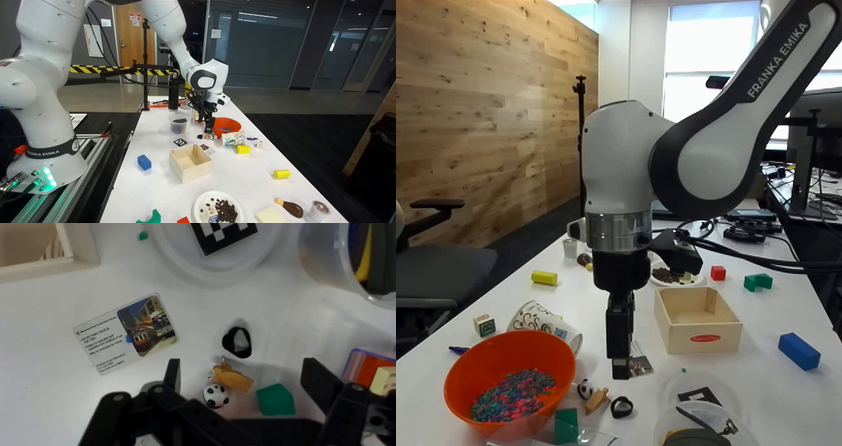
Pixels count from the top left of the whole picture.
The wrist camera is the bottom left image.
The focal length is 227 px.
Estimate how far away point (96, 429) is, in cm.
8.8
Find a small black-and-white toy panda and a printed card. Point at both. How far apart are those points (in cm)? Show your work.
Small black-and-white toy panda: pixel (216, 395), depth ≈ 22.6 cm
Printed card: pixel (105, 347), depth ≈ 21.7 cm
Gap in the image plane ≈ 11.8 cm
Depth gap = 22.6 - 21.7 = 0.9 cm
Total distance = sqrt(gap in the image plane^2 + depth gap^2) = sqrt(11.8^2 + 0.9^2) = 11.8 cm
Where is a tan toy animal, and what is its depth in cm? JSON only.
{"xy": [233, 378], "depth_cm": 22.8}
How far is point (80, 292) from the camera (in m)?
0.201
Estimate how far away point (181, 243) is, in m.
0.201
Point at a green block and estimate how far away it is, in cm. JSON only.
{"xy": [276, 399], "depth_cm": 23.0}
